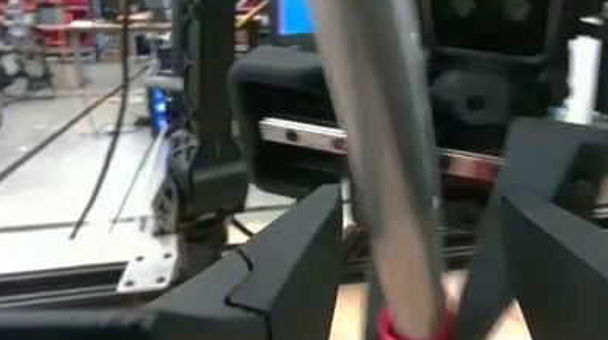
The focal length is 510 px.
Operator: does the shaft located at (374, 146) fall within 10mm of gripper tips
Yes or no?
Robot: no
